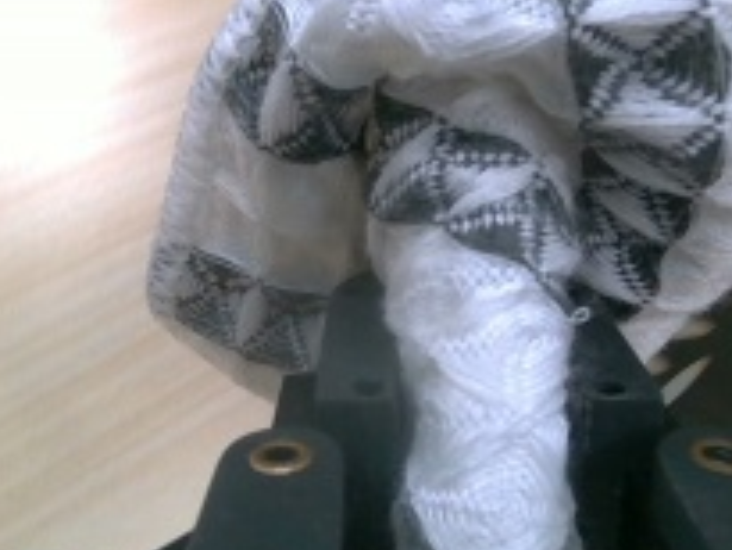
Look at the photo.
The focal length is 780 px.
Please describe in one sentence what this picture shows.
A dark gripper holds a bunched white cloth with black geometric patterning above a pale, wood-like surface.
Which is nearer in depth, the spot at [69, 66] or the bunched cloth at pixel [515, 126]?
bunched cloth at pixel [515, 126]
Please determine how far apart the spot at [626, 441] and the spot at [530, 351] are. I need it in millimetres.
14
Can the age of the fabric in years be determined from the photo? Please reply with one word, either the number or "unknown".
Unknown
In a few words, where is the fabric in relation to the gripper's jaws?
Between the two jaws
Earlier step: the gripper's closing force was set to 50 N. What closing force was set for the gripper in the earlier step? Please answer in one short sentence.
The closing force was set to 50 N.
